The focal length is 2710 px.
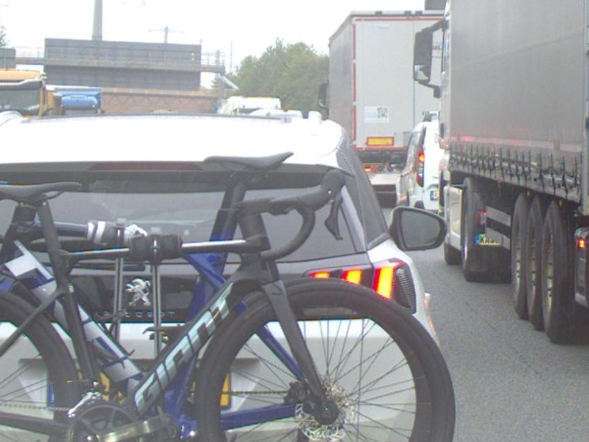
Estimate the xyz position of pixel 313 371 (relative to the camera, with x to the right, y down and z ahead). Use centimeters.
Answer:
(5, 39, 701)

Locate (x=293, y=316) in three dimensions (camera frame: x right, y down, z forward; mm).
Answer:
(-3, 248, 7112)

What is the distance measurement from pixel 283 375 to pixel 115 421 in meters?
0.48

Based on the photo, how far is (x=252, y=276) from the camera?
23.0ft

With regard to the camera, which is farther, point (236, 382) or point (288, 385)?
point (288, 385)

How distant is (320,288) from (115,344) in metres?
0.57

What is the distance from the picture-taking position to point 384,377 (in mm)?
7573

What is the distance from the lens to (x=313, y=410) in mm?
7078

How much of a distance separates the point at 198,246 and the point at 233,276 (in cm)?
13

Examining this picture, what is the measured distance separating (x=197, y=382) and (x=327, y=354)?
54cm

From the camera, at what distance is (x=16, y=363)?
24.6 feet

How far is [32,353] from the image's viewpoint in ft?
24.3

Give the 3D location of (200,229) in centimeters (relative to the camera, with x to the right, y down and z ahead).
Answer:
(-25, 2, 710)

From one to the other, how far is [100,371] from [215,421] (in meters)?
0.33

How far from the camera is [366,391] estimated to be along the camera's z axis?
287 inches

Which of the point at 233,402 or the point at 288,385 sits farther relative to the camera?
the point at 288,385

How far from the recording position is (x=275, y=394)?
23.6 ft

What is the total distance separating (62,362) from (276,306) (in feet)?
1.91

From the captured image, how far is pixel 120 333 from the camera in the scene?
707 cm

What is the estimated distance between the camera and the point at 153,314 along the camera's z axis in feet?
24.3
